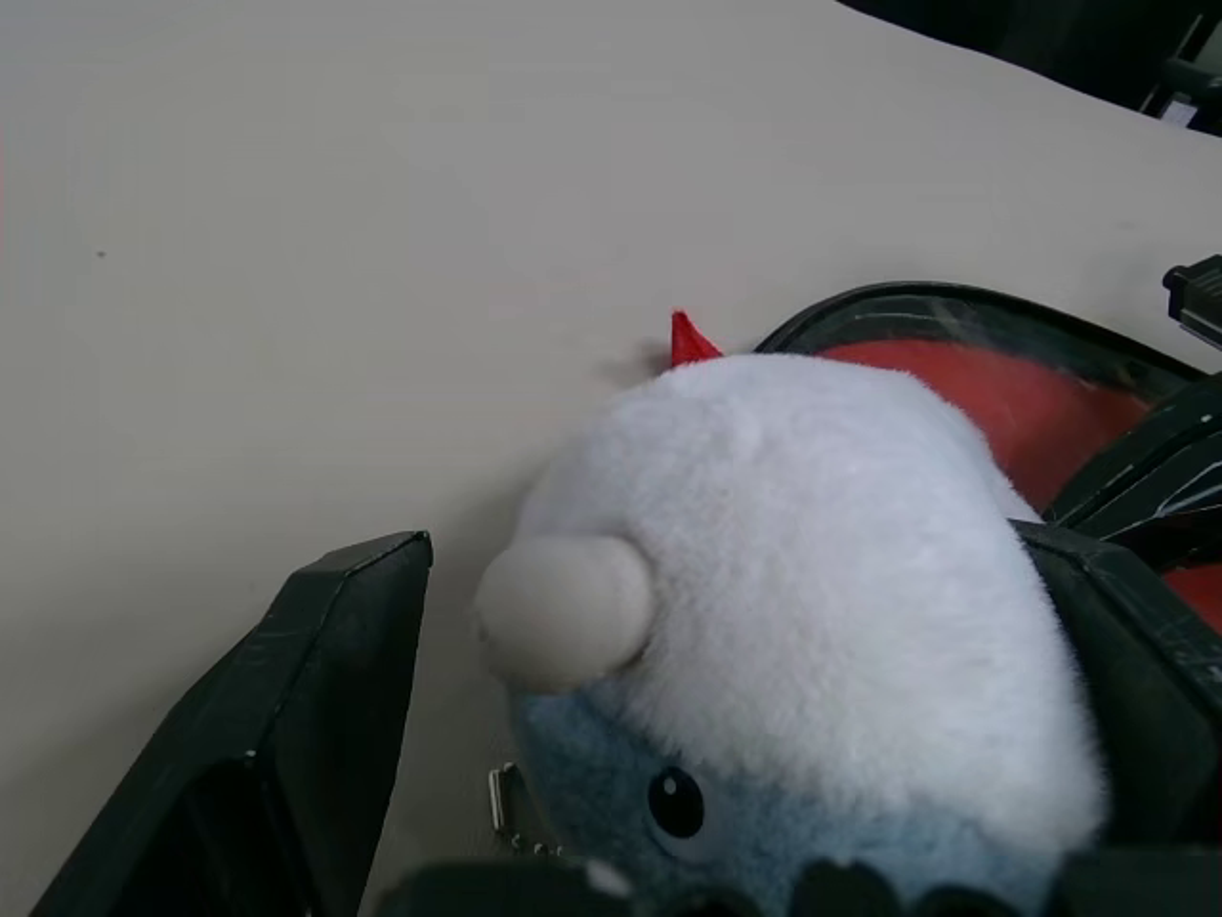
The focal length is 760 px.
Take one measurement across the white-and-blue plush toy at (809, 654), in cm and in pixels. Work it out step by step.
Physical span ≈ 5.7 cm
Edge pixels: (516, 738), (1045, 587)
Span in the image = √((1045 − 516)² + (738 − 587)²) = 550 px
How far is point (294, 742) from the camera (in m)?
0.064
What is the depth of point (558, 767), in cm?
7.4
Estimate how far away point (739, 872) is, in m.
0.064
